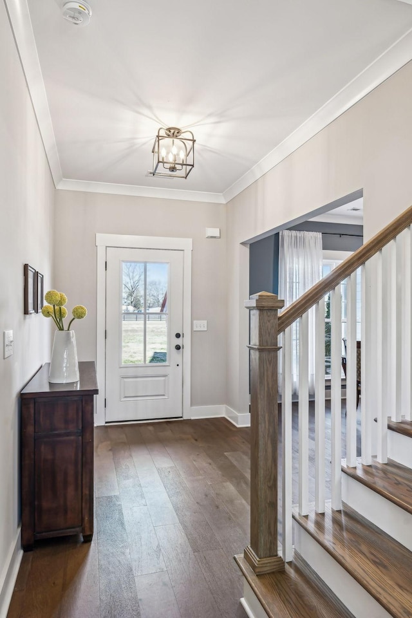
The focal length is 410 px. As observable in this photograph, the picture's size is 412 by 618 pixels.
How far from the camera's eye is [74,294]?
446 centimetres

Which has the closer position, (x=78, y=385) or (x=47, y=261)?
(x=78, y=385)

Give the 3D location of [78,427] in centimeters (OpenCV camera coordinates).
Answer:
(-73, 68, 234)

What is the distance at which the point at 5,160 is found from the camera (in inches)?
74.0

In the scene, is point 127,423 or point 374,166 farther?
point 127,423

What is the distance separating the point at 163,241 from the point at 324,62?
8.98 feet

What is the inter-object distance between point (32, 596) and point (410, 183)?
2726mm

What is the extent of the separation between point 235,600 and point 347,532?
63 centimetres

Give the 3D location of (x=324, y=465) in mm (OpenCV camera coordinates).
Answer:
(524, 692, 1821)

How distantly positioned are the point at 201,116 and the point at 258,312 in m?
1.89

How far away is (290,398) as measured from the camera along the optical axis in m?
1.78

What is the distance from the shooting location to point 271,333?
1756 mm

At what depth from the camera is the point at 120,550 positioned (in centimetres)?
223

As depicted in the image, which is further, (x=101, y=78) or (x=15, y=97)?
(x=101, y=78)

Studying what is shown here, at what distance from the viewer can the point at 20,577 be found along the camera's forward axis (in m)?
2.02

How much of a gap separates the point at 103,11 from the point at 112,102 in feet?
2.81

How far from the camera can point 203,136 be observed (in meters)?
3.29

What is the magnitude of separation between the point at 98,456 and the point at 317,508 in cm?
237

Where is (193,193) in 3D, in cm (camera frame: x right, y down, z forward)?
(-15, -136, 483)

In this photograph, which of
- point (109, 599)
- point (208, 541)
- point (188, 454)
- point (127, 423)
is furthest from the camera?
point (127, 423)

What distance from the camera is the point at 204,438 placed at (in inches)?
163

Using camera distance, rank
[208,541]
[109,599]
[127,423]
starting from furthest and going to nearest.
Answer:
[127,423], [208,541], [109,599]

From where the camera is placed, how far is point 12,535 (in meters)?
2.05
